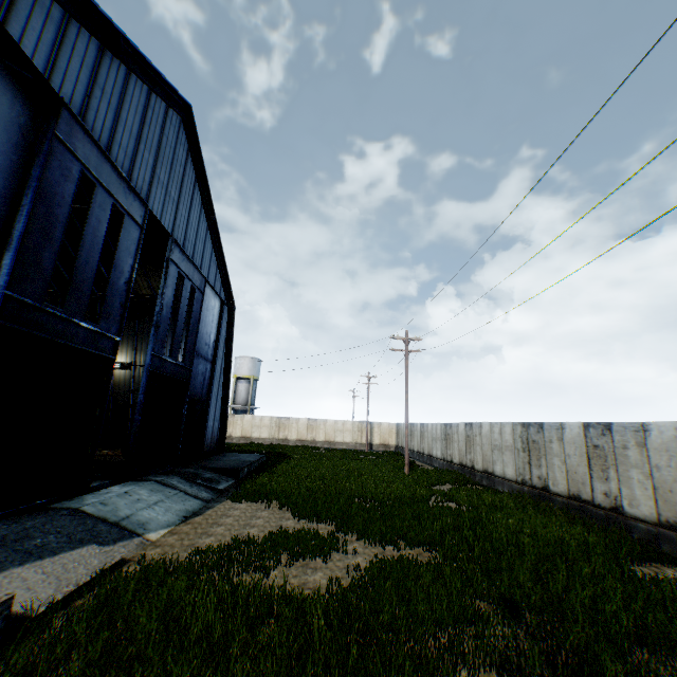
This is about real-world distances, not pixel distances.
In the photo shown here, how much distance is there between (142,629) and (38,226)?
922 cm

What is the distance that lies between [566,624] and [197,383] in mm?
19061

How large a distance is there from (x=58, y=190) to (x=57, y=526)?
8.48m

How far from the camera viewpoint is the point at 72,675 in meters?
3.64

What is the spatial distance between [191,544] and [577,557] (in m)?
9.59

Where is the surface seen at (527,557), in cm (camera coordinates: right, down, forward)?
(459, 533, 823)

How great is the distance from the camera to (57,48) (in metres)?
8.95

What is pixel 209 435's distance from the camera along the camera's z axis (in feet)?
75.8

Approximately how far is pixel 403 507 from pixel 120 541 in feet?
29.3

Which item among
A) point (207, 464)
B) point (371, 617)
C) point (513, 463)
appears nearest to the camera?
point (371, 617)

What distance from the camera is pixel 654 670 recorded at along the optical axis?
4.11 metres

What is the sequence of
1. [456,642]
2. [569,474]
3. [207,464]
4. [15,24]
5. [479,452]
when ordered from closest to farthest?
[456,642], [15,24], [569,474], [207,464], [479,452]

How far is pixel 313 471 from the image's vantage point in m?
20.6

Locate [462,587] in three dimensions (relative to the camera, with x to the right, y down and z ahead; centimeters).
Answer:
(236, 472, 641)

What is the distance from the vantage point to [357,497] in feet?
48.0

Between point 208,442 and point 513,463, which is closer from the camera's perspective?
point 513,463

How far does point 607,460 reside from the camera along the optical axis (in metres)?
11.6

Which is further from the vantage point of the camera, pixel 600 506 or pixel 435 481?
pixel 435 481

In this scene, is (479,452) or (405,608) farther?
(479,452)

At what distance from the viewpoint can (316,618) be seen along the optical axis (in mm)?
4902

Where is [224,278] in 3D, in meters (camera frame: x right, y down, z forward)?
(-8.02, -4.22, 23.88)

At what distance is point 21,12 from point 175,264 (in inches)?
360

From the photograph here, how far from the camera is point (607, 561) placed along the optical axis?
26.2 ft
